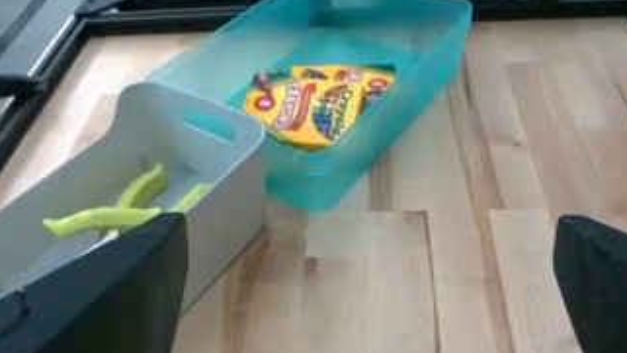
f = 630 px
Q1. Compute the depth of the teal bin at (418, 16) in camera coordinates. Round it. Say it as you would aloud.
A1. Twenty-four inches.

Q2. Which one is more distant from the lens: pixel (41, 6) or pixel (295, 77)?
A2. Pixel (41, 6).

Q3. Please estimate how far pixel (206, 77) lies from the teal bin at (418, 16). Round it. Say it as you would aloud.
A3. Eight inches.

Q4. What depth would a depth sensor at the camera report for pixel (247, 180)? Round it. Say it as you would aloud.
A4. Seventeen inches.

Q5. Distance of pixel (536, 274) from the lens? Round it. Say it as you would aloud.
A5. Seventeen inches.

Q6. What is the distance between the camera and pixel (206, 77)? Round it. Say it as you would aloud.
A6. Twenty-three inches.

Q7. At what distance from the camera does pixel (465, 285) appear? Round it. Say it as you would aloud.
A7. Seventeen inches.

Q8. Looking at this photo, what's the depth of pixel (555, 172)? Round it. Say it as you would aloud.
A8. Twenty inches.

